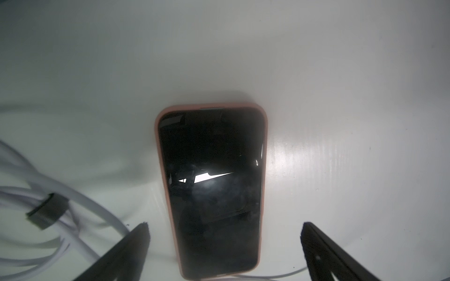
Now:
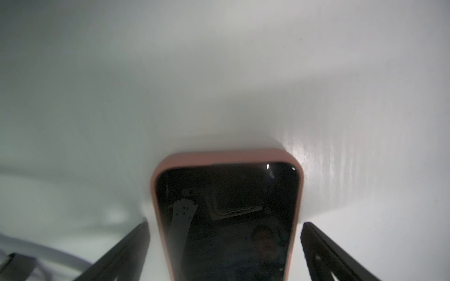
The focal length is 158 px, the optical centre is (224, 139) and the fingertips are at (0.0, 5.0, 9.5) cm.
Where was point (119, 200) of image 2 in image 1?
[129, 149]
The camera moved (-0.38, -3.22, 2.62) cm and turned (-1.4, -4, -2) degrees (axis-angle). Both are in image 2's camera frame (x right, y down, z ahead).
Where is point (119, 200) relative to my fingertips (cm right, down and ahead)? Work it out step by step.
Match in image 1: (129, 149)
Lens distortion: small
Corrected for the turn = (129, 149) rotated by (1.4, 4, 2) degrees = (143, 142)
Disparity in y = 142 − 200 = -58 px
Pixels from centre = 142 − 139 = 3 px
Depth = (focal length × move down − pixels from centre × move ahead) ÷ disparity = (158 × (-3.22) − 3 × 2.62) ÷ (-58) = (-508.76 − 7.86) ÷ (-58) = -516.62 ÷ (-58) = 8.9 cm
Right of the camera = (x − centre x) × depth ÷ focal length = (119 − 224) × 8.9 ÷ 158 = -5.9 cm
Down from the camera = (y − centre y) × depth ÷ focal length = (200 − 139) × 8.9 ÷ 158 = 3.4 cm
Offset = (right, down, depth) − fingertips = (-5.9, 3.4, 8.9) − (0.0, 5.0, 9.5) = (-5.9, -1.6, -0.6) cm
Would the fingertips close on that exact spot? no
